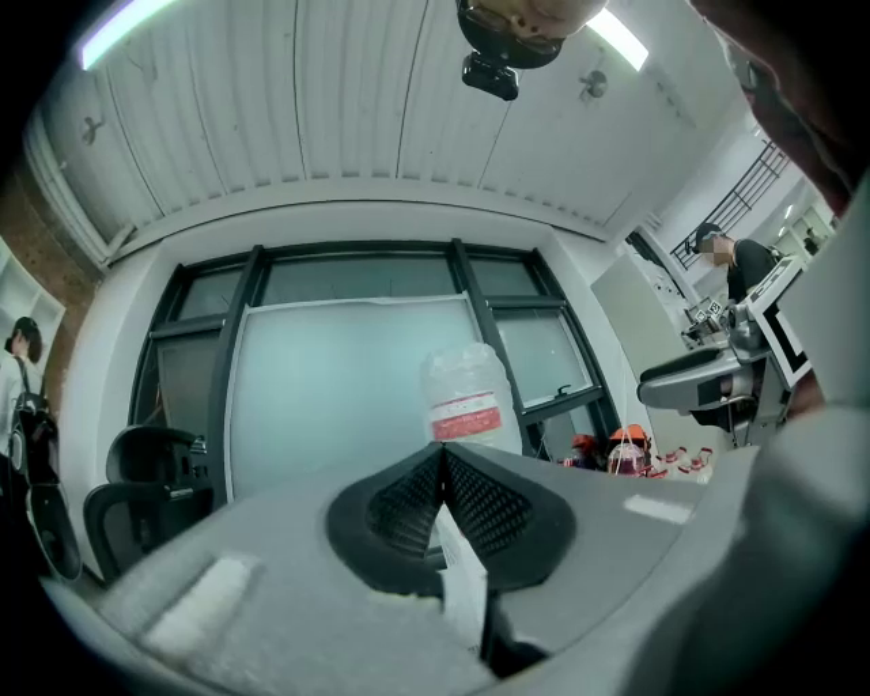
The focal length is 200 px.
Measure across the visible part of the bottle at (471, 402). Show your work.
Physical size ≈ 25.0 cm
Opposite edges: (427, 411), (511, 394)
Size in pixels = √((511 - 427)² + (411 - 394)²) = 86 px
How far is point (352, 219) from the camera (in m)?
1.350
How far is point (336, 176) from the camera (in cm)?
122.5
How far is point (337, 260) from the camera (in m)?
1.566
